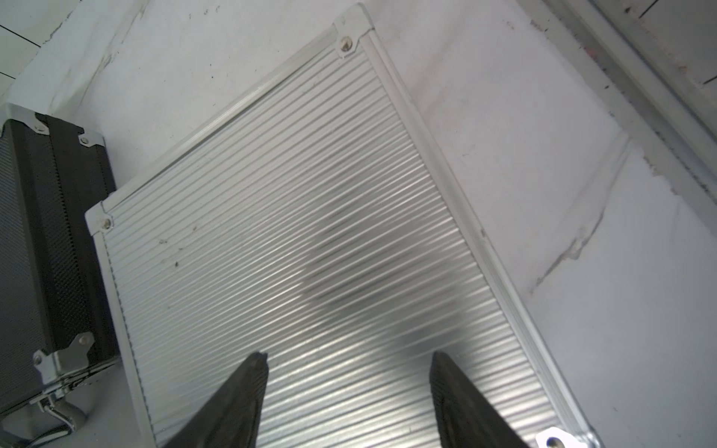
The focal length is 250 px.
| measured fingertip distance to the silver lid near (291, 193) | 0.082 meters |
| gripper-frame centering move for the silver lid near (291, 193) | 0.033 meters left / 0.041 meters up |
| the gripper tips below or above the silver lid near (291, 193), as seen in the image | below |
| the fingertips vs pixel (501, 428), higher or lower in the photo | higher |
